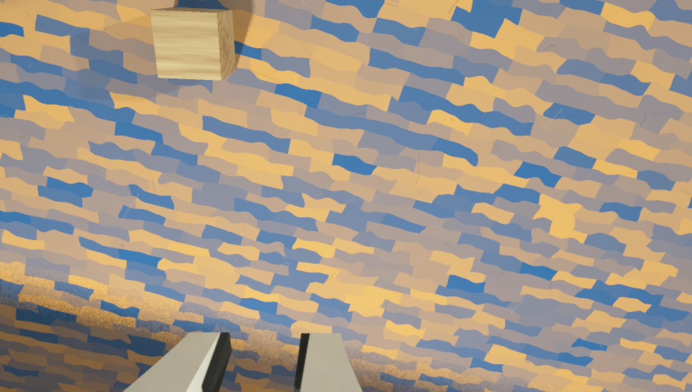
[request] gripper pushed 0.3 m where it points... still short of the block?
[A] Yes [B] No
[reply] B
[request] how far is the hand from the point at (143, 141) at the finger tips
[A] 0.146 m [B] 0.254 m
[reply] B
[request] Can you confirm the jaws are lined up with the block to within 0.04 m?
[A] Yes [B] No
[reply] B
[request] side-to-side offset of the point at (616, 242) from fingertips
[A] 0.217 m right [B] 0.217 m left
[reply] A
